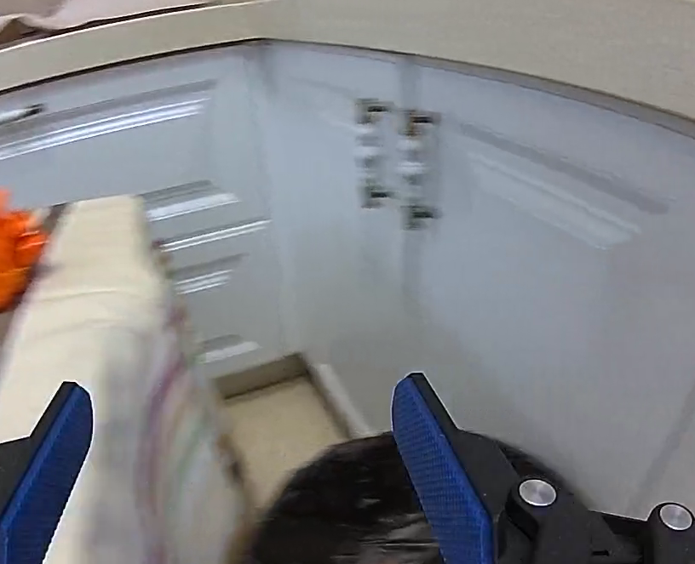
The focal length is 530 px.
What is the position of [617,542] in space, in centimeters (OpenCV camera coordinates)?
(5.0, 4.5, 7.5)

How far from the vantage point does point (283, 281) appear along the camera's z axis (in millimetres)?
991

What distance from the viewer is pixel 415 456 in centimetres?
10.4

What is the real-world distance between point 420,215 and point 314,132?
26.3 centimetres

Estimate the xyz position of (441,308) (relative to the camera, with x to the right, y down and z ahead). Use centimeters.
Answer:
(9.7, 2.7, 53.0)

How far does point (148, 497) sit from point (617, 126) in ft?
1.131

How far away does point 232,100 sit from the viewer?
78.8cm

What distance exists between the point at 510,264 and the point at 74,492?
35.2 cm

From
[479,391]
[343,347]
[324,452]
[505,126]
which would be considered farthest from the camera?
[343,347]

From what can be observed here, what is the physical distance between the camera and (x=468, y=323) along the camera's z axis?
1.619 feet

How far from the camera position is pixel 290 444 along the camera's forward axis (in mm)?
976

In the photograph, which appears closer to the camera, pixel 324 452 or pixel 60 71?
pixel 324 452

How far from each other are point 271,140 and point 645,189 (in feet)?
2.218

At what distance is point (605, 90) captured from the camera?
24.9 centimetres

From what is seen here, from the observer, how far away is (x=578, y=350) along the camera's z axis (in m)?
0.364

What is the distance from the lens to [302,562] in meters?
0.391

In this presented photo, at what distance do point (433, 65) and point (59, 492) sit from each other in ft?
1.410

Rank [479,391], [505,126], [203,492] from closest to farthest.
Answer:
[203,492], [505,126], [479,391]

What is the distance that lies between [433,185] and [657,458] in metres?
0.310

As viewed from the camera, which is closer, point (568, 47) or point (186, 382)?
point (568, 47)

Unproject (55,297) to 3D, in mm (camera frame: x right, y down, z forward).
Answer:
(-198, 12, 318)

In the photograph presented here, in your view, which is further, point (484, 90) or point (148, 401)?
point (484, 90)

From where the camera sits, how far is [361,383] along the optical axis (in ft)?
2.609
